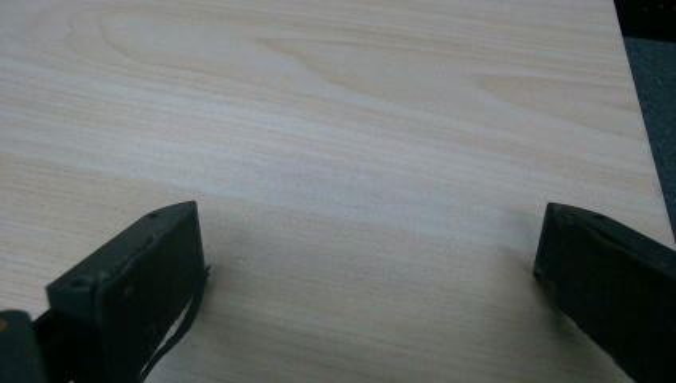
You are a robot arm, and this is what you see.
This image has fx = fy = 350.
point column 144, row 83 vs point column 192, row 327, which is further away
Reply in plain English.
Looks like point column 144, row 83.
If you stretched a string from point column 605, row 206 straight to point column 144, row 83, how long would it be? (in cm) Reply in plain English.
approx 16.2cm
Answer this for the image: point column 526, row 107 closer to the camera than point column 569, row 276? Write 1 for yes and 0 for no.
0
